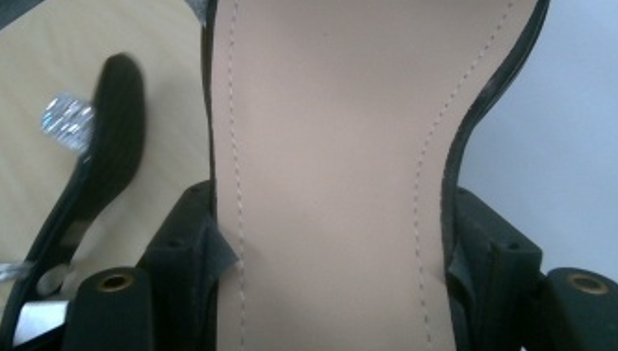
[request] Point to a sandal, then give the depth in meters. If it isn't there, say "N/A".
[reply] (338, 169), 0.082 m
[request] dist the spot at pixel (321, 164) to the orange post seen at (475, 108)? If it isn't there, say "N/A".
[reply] N/A
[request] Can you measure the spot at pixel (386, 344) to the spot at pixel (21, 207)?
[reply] 0.376 m
